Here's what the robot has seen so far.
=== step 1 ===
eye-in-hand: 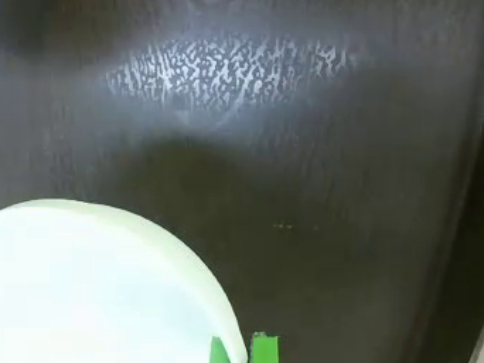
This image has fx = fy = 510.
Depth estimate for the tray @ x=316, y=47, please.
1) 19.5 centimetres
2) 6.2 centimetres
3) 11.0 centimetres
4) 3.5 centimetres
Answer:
1) 19.5 centimetres
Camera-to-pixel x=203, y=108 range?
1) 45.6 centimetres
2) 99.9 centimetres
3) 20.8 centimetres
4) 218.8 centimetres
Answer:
3) 20.8 centimetres
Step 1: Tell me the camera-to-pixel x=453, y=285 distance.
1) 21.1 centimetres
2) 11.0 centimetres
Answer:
1) 21.1 centimetres
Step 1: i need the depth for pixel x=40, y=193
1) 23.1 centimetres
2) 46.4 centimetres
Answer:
1) 23.1 centimetres
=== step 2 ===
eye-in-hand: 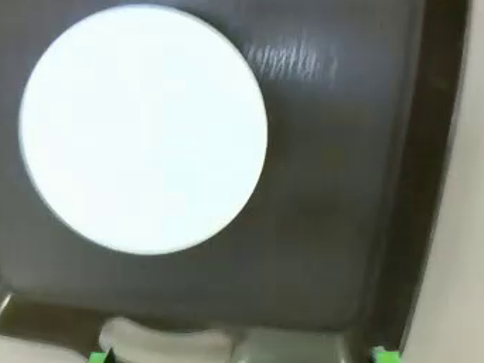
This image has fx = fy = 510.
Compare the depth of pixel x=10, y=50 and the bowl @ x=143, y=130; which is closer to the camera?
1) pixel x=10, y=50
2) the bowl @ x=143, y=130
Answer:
2) the bowl @ x=143, y=130
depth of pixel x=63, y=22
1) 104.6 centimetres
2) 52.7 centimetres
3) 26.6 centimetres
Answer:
3) 26.6 centimetres
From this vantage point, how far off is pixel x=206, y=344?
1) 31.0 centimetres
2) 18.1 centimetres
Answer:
1) 31.0 centimetres
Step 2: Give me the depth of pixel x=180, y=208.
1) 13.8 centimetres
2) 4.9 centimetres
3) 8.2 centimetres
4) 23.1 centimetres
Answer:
4) 23.1 centimetres
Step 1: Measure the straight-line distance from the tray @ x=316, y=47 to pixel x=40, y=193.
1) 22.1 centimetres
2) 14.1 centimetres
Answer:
2) 14.1 centimetres
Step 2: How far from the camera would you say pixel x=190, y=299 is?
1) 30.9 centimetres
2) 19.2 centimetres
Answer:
1) 30.9 centimetres
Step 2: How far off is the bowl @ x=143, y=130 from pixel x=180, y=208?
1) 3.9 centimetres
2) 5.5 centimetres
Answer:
1) 3.9 centimetres
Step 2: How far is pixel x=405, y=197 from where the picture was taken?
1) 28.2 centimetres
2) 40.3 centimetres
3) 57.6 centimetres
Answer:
1) 28.2 centimetres
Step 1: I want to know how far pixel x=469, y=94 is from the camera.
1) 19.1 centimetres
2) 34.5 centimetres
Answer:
1) 19.1 centimetres
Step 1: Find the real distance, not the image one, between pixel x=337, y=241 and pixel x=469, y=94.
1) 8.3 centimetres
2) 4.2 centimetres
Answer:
1) 8.3 centimetres
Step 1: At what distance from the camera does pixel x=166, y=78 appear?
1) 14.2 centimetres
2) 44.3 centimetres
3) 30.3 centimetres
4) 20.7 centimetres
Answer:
4) 20.7 centimetres
